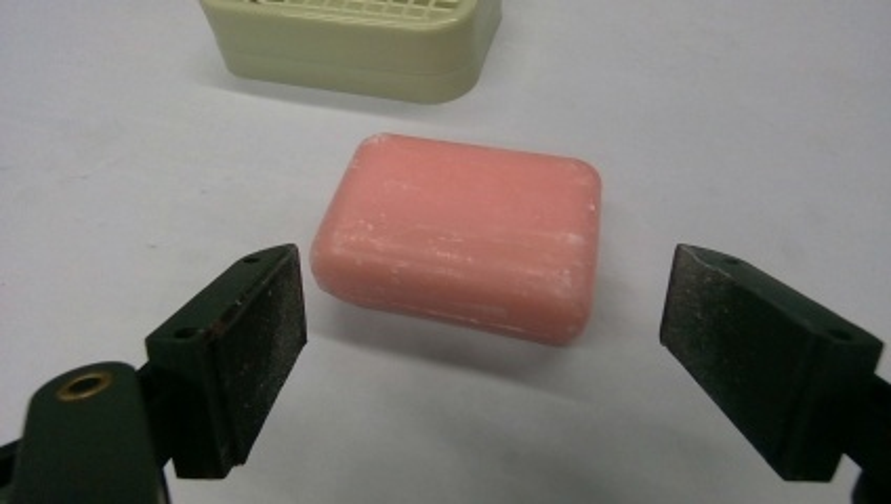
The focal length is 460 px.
Question: Ignore everything else; how wide is the pink soap bar @ column 457, row 238?
Answer: The true width of the pink soap bar @ column 457, row 238 is 72mm.

Question: The pink soap bar @ column 457, row 238 to the pale green slotted soap dish @ column 398, row 49, how far?
Answer: Going straight from the pink soap bar @ column 457, row 238 to the pale green slotted soap dish @ column 398, row 49 covers 96mm.

Question: Which is the closer of the two, the pink soap bar @ column 457, row 238 or the pale green slotted soap dish @ column 398, row 49?
Answer: Comparing how far the pink soap bar @ column 457, row 238 and the pale green slotted soap dish @ column 398, row 49 are from the camera, the nearer is the pink soap bar.

